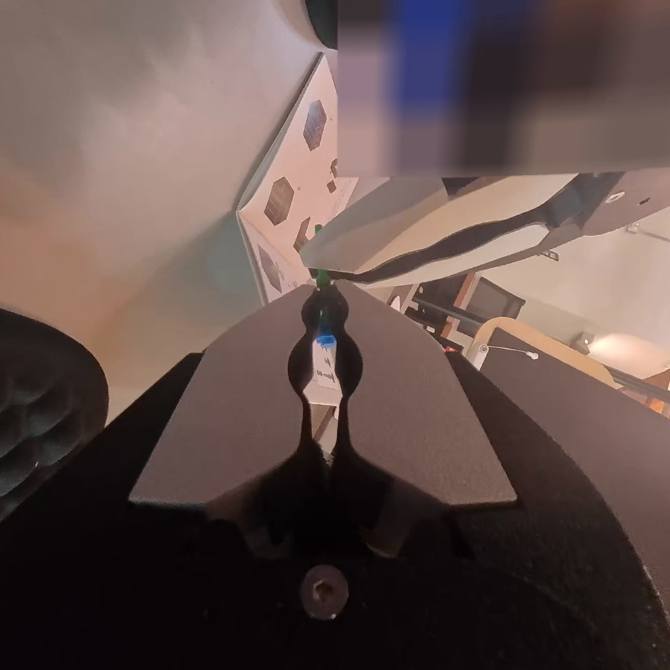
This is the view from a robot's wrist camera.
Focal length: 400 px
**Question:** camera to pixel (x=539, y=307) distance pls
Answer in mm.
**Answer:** 4851 mm.

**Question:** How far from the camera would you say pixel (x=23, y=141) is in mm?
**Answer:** 111 mm.

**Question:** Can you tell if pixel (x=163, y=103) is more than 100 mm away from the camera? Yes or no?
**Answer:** Yes.

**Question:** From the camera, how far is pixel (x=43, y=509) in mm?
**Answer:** 64 mm.

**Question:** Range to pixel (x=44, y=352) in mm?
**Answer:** 132 mm.

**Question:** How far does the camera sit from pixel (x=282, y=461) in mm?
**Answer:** 72 mm.

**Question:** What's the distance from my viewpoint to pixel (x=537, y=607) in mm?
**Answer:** 51 mm.

